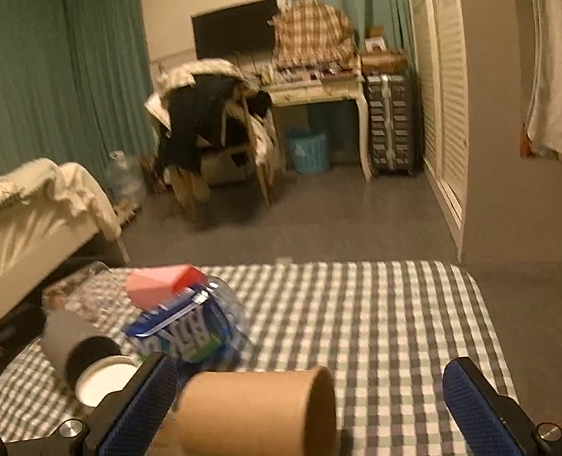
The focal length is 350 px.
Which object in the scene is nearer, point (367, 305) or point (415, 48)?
point (367, 305)

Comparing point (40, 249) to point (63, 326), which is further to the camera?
point (40, 249)

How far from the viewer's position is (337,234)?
1.68 m

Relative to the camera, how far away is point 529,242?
1.12m

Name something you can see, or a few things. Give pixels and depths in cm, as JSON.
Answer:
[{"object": "checked tablecloth", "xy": [396, 321], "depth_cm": 33.3}]

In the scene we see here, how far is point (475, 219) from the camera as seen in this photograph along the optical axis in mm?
1143

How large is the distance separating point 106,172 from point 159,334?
2.81 meters

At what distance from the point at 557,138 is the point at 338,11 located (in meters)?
1.91

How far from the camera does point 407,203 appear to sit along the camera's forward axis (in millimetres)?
1871

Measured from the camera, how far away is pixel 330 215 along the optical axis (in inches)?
74.33

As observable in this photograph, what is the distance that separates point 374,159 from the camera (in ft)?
7.53

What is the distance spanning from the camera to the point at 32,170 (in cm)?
122.1

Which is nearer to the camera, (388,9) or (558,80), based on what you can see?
(558,80)

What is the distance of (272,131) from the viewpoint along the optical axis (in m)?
2.11

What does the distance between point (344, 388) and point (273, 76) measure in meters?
2.44

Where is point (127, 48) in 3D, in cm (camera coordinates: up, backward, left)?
(177.5, -284.3, 152.2)

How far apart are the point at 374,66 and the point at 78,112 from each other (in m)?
2.94

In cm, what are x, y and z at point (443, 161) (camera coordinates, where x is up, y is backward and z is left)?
(39.2, -177.2, -89.6)
